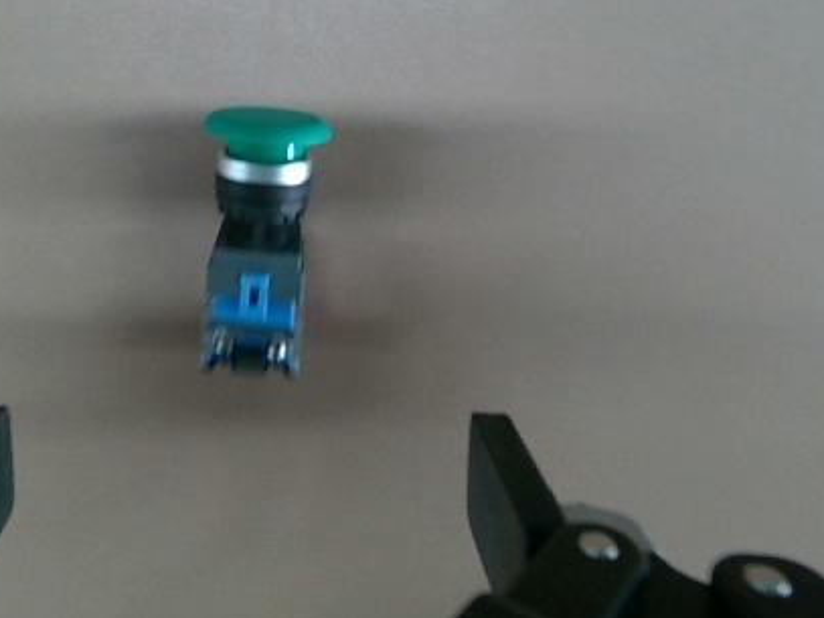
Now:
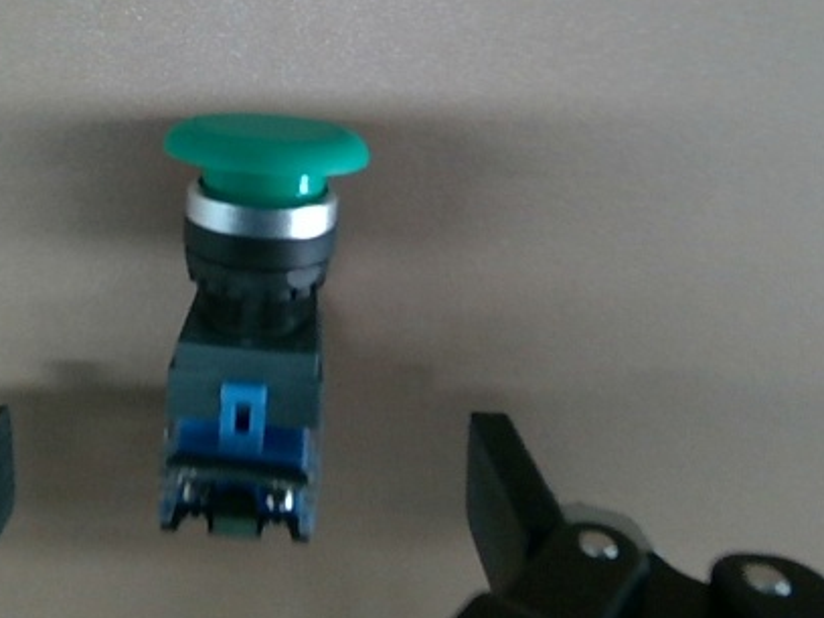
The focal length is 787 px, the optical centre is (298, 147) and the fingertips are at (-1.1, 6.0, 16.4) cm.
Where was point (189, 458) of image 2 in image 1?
[220, 322]
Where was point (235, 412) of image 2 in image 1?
[250, 292]
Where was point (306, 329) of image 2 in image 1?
[293, 241]
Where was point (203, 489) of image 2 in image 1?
[229, 343]
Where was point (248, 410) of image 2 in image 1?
[257, 290]
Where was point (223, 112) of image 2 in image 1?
[237, 107]
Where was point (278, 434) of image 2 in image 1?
[276, 305]
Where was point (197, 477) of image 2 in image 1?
[226, 334]
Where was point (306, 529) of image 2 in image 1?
[293, 370]
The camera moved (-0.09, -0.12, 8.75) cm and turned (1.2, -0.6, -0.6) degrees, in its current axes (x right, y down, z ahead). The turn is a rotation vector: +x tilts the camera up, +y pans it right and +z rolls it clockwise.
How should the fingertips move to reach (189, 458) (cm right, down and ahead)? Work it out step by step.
In image 1: (220, 322)
Lens distortion: small
With the camera's turn undone = (220, 322) rotated by (-1.2, 0.6, 0.6) degrees = (226, 338)
Parallax in y = 338 - 458 = -120 px
Pixels from centre = 338 - 147 = 191 px
Depth = (focal length * move down - pixels from centre * move ahead) / parallax = (787 * (-0.12) - 191 * 8.75) / (-120) = (-94.44 - 1671.25) / (-120) = -1765.69 / (-120) = 14.7 cm
Right of the camera = (x - centre x) * depth / focal length = (189 - 298) * 14.7 / 787 = -2.0 cm
Down from the camera = (y - centre y) * depth / focal length = (458 - 147) * 14.7 / 787 = 5.8 cm
From the fingertips = (right, down, depth) - fingertips = (-2.0, 5.8, 14.7) - (-1.1, 6.0, 16.4) = (-0.9, -0.2, -1.7) cm
Between the fingers? yes
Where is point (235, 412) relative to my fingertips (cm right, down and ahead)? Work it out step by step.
In image 1: (250, 292)
Lens distortion: small
With the camera's turn undone = (250, 292) rotated by (-1.2, 0.6, 0.6) degrees = (256, 309)
Parallax in y = 309 - 412 = -103 px
Pixels from centre = 309 - 147 = 162 px
Depth = (focal length * move down - pixels from centre * move ahead) / parallax = (787 * (-0.12) - 162 * 8.75) / (-103) = (-94.44 - 1417.5) / (-103) = -1511.94 / (-103) = 14.7 cm
Right of the camera = (x - centre x) * depth / focal length = (235 - 298) * 14.7 / 787 = -1.2 cm
Down from the camera = (y - centre y) * depth / focal length = (412 - 147) * 14.7 / 787 = 4.9 cm
From the fingertips = (right, down, depth) - fingertips = (-1.2, 4.9, 14.7) - (-1.1, 6.0, 16.4) = (-0.1, -1.1, -1.7) cm
Between the fingers? maybe
